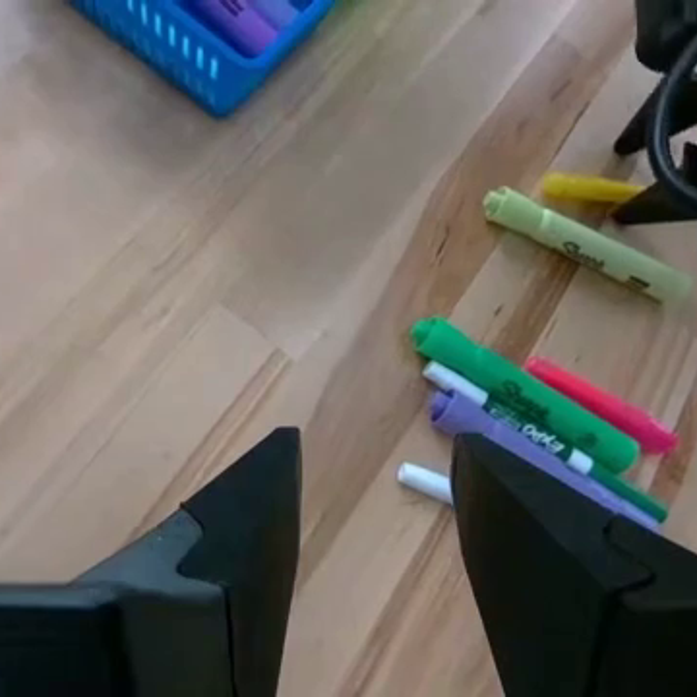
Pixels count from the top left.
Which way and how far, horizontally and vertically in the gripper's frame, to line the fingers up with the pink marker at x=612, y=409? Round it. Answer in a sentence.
To line the gripper up with the pink marker at x=612, y=409 in its own frame, it should move 13 cm right and 8 cm down.

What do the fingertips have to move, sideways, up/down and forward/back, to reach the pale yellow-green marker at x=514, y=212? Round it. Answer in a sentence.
Go 8 cm right, 1 cm up and 23 cm forward.

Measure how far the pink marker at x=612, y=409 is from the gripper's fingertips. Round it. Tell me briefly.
24 cm away.

